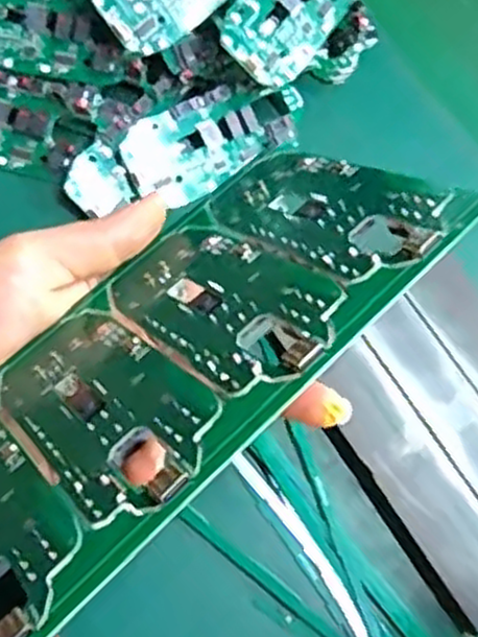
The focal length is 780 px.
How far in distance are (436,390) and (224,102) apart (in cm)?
16.9

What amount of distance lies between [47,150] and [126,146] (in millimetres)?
39

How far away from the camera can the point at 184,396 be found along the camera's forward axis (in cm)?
22.0

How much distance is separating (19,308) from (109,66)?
0.156 metres

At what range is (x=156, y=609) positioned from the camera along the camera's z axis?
0.334 metres

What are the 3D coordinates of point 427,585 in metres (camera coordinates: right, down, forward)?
(0.079, 0.111, 0.343)

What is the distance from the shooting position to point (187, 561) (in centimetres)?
33.8

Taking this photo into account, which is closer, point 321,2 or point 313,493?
point 313,493

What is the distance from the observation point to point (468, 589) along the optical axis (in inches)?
13.29

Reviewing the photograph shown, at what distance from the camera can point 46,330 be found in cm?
27.3

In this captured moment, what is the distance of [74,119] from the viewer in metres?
0.368

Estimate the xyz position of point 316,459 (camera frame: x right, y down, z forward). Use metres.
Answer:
(0.033, 0.061, 0.347)

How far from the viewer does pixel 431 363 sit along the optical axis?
0.360 meters

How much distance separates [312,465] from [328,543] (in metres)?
0.032

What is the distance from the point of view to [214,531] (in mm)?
334

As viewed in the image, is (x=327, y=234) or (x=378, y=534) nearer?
(x=327, y=234)

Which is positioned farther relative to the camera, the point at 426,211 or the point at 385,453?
the point at 385,453

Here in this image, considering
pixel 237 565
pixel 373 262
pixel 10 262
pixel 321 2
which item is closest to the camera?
pixel 373 262

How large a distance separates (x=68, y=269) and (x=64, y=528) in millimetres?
100

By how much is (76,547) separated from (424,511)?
7.53 inches

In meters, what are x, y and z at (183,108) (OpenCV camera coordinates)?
(-0.027, -0.103, 0.370)

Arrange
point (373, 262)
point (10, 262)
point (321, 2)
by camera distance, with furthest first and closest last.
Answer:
1. point (321, 2)
2. point (10, 262)
3. point (373, 262)

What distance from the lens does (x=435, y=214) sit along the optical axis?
0.760 ft
